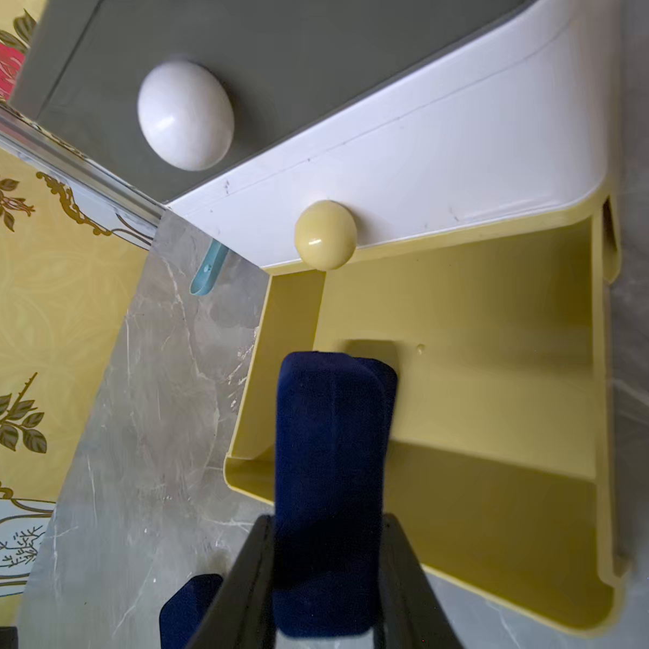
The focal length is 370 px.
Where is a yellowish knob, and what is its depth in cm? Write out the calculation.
Position in the image: (325, 228)
Endpoints: (295, 235), (356, 235)
Span in pixels = 356 − 295 = 61 px
Actual span ≈ 2.7 cm
Distance from the camera = focal length × actual span / span in pixels = 370 × 2.7 / 61 = 16.4 cm
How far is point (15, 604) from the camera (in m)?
0.498
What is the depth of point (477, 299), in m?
0.216
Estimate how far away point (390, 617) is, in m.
0.064
